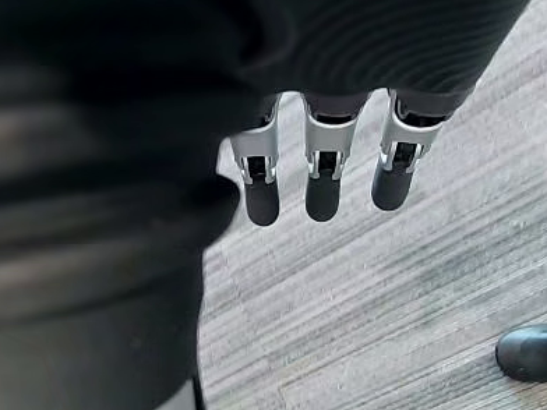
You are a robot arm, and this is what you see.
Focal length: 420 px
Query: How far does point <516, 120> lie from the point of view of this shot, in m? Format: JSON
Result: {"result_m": 0.530}
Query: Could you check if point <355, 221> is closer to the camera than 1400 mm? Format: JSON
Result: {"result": true}
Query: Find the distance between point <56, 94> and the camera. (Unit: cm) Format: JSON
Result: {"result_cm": 4.4}
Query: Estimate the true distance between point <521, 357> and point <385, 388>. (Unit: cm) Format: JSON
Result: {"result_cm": 17.0}
